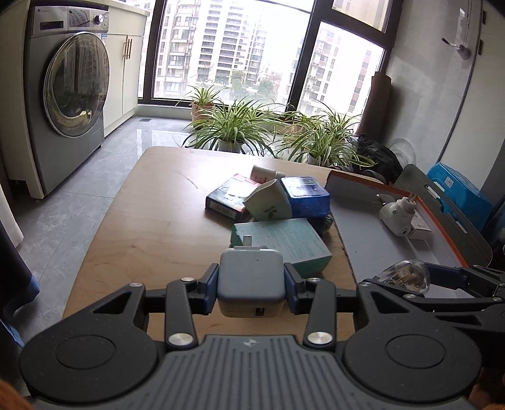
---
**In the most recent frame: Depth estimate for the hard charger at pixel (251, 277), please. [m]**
Around 0.128 metres.

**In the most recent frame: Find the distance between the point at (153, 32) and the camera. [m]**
1.297 metres from the camera.

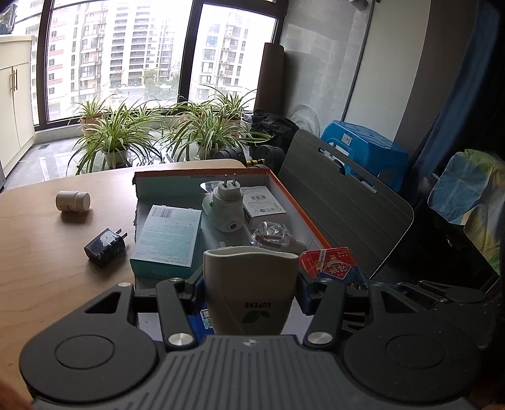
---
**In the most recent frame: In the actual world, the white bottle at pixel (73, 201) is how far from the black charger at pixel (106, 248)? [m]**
About 0.124 metres.

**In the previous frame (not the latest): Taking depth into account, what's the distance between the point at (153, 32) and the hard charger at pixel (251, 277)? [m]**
approx 2.025 metres

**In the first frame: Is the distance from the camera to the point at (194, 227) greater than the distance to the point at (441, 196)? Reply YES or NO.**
NO.

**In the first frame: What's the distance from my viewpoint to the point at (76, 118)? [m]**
Somewhere near 0.761 metres.

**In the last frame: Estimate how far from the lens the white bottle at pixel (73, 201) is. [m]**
Maybe 0.285 metres.

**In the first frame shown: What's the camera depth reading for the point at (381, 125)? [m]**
Roughly 1.563 metres from the viewpoint.

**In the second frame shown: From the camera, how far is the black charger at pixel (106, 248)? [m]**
Roughly 0.242 metres.

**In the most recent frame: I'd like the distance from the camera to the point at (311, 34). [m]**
Roughly 1.261 metres.

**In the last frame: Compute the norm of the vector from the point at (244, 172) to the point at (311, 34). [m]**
Approximately 1.544 metres.

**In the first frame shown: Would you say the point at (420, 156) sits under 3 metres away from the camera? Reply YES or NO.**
YES.

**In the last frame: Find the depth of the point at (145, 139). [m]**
Roughly 1.095 metres from the viewpoint.

